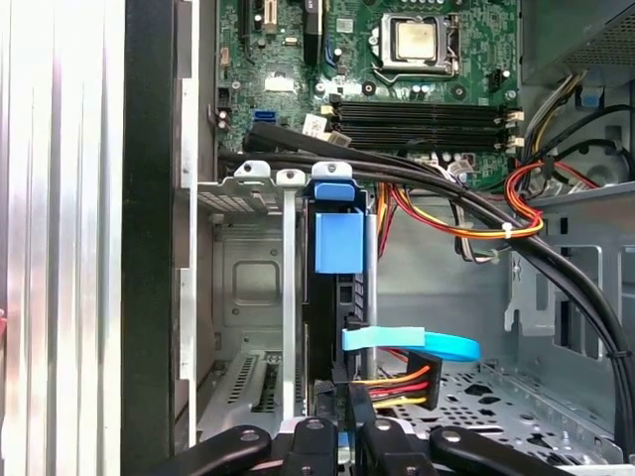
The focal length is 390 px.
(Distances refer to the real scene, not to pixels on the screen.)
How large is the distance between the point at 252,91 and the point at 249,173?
16.8 centimetres

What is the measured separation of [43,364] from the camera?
0.314 metres

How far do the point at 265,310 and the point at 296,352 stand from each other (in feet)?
0.484

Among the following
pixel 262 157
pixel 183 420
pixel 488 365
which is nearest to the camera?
pixel 183 420

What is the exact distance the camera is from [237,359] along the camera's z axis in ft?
0.959

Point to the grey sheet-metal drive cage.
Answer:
(232, 204)

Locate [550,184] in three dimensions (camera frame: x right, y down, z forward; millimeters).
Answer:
(190, -48, 318)

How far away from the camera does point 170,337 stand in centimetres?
14.9

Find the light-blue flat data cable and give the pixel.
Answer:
(412,344)

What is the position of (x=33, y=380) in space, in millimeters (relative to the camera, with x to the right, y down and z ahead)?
(-230, 111, 313)

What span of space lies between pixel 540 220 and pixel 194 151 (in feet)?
0.701

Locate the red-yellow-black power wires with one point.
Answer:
(398, 381)

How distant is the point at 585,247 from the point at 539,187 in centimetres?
8.8

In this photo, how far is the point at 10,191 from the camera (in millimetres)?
311

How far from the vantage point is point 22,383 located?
313 millimetres

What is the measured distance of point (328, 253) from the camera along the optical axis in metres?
0.168

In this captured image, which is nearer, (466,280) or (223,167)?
(223,167)

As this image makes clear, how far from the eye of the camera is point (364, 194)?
179 millimetres

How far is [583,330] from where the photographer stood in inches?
12.20

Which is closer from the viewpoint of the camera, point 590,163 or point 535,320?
point 535,320
